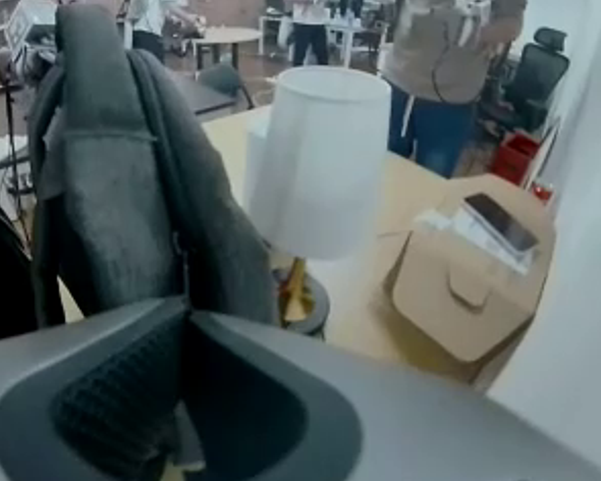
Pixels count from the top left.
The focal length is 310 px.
**Question:** Please report the distance between the lens and pixel [426, 321]. Give it in inches.
**Answer:** The camera is 17.5 in from pixel [426, 321].

**Question:** distance camera pixel [367, 296]
Give it in inches.
**Answer:** Approximately 23.7 in.

**Question:** Identify the one closer to the camera: pixel [296, 190] or pixel [255, 155].
**Answer:** Pixel [296, 190], I think.

**Question:** From pixel [386, 109], how far is pixel [255, 155] (inches)?
**Answer:** Best guess: 12.6 in.

**Question:** Find the distance between pixel [459, 241] and the camera. Give it in inches.
**Answer:** It's roughly 20.7 in from the lens.

**Question:** How far off is pixel [386, 109] from whoever took this picture (inches)?
**Answer:** It's roughly 11.3 in from the lens.

